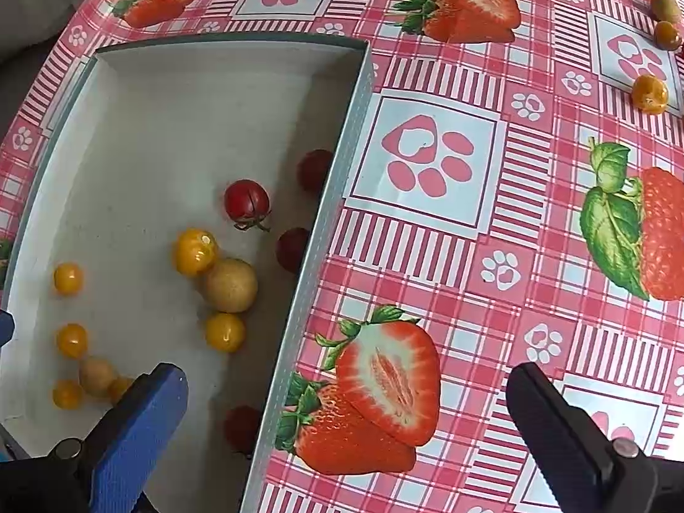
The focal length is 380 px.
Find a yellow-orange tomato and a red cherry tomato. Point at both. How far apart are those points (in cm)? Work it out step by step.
Yellow-orange tomato: at (194, 250), depth ≈ 17.2 cm
Red cherry tomato: at (246, 200), depth ≈ 17.4 cm
Offset in the image plane ≈ 3.4 cm
Depth offset = 17.4 - 17.2 = 0.2 cm
Straight-line distance = √(offset in the image plane² + depth offset²) = √(3.4² + 0.2²) = 3.4 cm
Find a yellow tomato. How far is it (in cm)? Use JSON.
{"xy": [225, 328], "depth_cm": 16.6}
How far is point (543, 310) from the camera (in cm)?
16.0
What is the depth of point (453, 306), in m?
0.169
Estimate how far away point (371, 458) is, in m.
0.161
